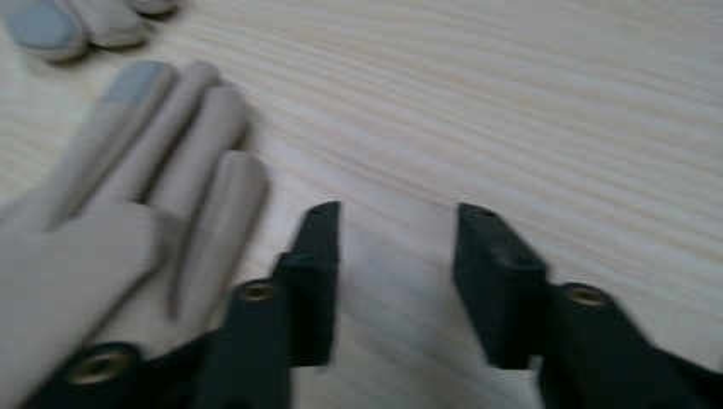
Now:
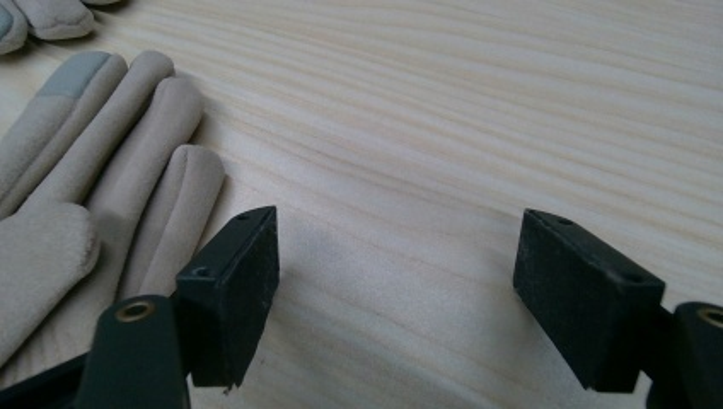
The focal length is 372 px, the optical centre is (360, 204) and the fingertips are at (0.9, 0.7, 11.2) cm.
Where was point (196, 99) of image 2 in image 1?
[241, 107]
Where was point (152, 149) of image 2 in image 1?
[203, 154]
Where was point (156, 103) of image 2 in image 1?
[205, 110]
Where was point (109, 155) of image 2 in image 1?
[163, 159]
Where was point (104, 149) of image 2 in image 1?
[160, 153]
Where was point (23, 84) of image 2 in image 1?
[82, 88]
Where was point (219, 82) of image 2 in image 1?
[260, 91]
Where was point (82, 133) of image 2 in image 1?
[142, 138]
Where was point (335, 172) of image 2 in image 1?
[367, 180]
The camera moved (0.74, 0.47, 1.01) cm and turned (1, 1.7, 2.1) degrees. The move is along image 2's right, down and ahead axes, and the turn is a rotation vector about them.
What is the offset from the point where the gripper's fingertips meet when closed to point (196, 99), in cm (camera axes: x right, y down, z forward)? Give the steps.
Same point in image 1: (241, 107)
Lens distortion: small
Corrected for the turn = (241, 107) rotated by (-1, -1.7, -2.1) degrees = (226, 118)
Disparity in x = 226 - 196 = 30 px
Pixels from centre = 226 - 360 = -134 px
Depth = (focal length * move right - pixels from centre * move ahead) / disparity = (372 * 0.74 - (-134) * 1.01) / 30 = (275.28 - (-135.34)) / 30 = 410.62 / 30 = 13.7 cm
Right of the camera = (x - centre x) * depth / focal length = (196 - 360) * 13.7 / 372 = -6.0 cm
Down from the camera = (y - centre y) * depth / focal length = (99 - 204) * 13.7 / 372 = -3.9 cm
Offset = (right, down, depth) - fingertips = (-6.0, -3.9, 13.7) - (0.9, 0.7, 11.2) = (-6.9, -4.6, 2.5) cm
Between the fingers? no
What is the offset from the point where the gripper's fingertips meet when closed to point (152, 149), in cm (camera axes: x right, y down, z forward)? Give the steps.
Same point in image 1: (203, 154)
Lens distortion: small
Corrected for the turn = (203, 154) rotated by (-1, -1.7, -2.1) degrees = (189, 166)
Disparity in x = 189 - 152 = 37 px
Pixels from centre = 189 - 360 = -171 px
Depth = (focal length * move right - pixels from centre * move ahead) / disparity = (372 * 0.74 - (-171) * 1.01) / 37 = (275.28 - (-172.71)) / 37 = 447.99 / 37 = 12.1 cm
Right of the camera = (x - centre x) * depth / focal length = (152 - 360) * 12.1 / 372 = -6.8 cm
Down from the camera = (y - centre y) * depth / focal length = (149 - 204) * 12.1 / 372 = -1.8 cm
Offset = (right, down, depth) - fingertips = (-6.8, -1.8, 12.1) - (0.9, 0.7, 11.2) = (-7.7, -2.5, 0.9) cm
Between the fingers? no
